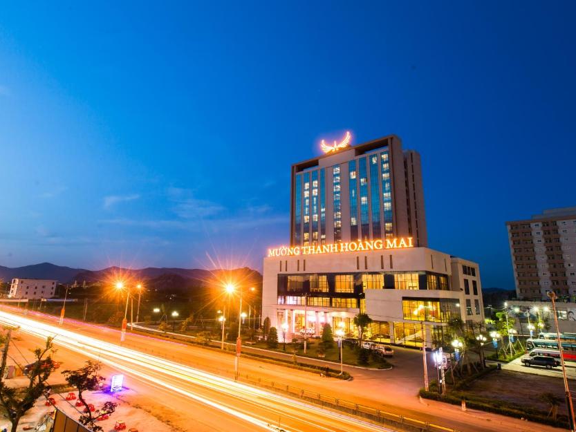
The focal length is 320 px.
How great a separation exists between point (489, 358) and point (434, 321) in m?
10.9

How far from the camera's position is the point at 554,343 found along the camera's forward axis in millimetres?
53683

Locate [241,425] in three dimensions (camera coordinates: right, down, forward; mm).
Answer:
(-3579, 16841, 25434)

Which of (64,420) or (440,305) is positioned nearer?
(64,420)

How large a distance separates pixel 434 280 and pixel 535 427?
46034 mm

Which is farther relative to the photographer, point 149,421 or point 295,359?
point 295,359

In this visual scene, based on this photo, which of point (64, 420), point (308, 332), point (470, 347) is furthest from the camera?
point (308, 332)

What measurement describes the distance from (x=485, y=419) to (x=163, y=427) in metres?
27.0

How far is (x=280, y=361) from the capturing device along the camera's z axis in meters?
46.9

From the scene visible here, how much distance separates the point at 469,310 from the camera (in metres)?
74.6

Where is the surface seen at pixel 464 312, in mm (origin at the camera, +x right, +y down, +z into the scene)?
(40033, 22360, 68891)

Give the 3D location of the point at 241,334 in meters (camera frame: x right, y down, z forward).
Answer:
(-10.54, 28.40, 75.11)

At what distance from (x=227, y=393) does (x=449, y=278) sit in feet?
206

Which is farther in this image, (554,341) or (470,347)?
(554,341)

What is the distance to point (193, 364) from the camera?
4506cm

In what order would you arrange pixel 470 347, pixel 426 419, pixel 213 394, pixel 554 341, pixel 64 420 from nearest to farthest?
pixel 64 420, pixel 426 419, pixel 213 394, pixel 470 347, pixel 554 341

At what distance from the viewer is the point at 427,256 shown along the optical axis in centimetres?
6695

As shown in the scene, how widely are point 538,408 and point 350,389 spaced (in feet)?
58.2

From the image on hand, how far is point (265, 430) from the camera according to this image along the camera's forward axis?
24141mm

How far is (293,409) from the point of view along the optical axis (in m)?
28.3

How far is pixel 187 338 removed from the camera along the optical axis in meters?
71.2

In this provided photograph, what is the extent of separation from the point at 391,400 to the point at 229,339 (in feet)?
152

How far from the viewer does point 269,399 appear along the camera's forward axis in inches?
1220
